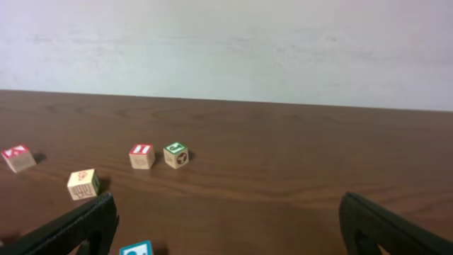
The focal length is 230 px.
How wide is the red-and-white block located at (x=142, y=156), for grasping purposes (cm)?

3.9 cm

The cube located at (x=83, y=180) or the red-and-white block located at (x=142, y=156), farther from camera?

the red-and-white block

